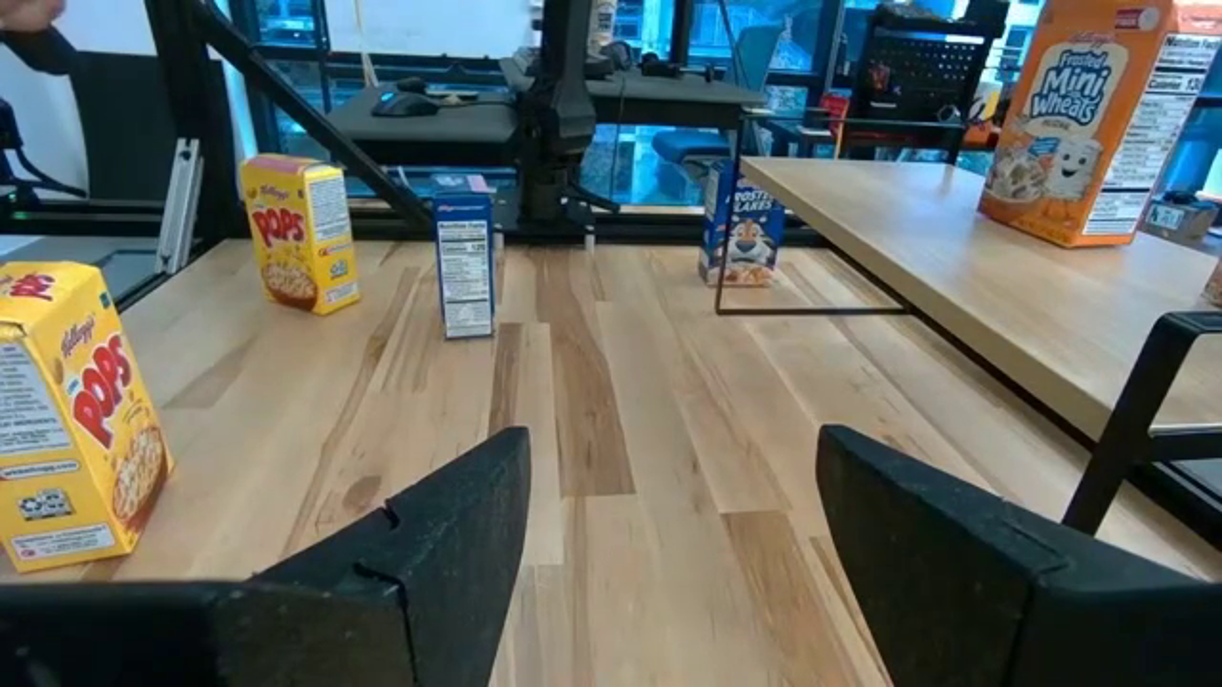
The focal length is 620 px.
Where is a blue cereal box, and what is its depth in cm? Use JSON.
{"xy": [749, 210], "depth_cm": 61.7}
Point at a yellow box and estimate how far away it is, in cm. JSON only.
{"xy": [294, 184], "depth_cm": 48.7}
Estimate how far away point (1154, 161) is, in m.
0.316
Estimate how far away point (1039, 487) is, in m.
0.385
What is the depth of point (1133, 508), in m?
0.375
